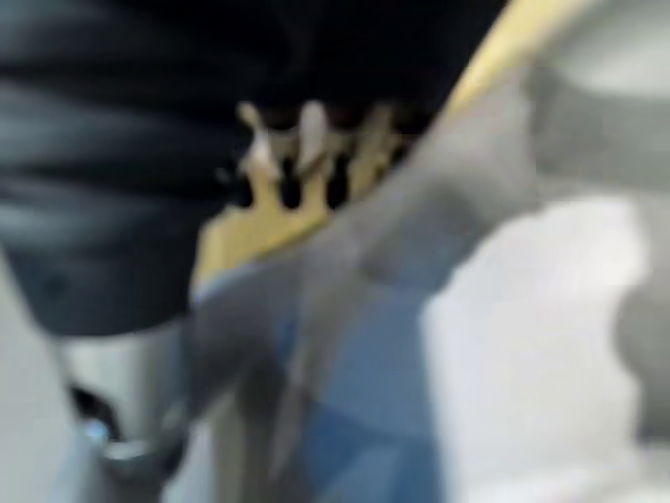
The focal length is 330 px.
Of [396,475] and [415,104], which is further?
[396,475]

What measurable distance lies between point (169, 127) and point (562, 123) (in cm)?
15.3

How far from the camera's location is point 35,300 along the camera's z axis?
0.099m

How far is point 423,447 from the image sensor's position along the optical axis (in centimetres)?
12.9

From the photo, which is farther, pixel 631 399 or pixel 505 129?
pixel 505 129

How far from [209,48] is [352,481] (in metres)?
0.150

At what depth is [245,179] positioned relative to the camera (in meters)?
0.121

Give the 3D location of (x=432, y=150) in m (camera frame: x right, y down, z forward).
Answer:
(0.052, -0.054, 0.152)

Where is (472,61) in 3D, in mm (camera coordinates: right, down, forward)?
(36, -48, 77)

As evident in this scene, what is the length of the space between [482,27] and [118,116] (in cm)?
7.7

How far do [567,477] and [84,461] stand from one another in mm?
185

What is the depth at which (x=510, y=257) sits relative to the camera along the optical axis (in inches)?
5.21

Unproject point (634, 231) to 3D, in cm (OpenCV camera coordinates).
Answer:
(11.3, -1.3, 11.7)

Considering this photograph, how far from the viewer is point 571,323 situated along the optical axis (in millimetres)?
118

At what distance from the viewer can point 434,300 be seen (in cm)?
14.3

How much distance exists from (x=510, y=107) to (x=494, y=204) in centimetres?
4.5

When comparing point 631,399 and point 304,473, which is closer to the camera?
point 631,399

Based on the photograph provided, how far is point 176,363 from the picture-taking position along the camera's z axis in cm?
13.1

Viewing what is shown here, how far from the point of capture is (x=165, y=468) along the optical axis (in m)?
0.158

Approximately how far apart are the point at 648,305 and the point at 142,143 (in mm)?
155

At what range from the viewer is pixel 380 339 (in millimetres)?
150
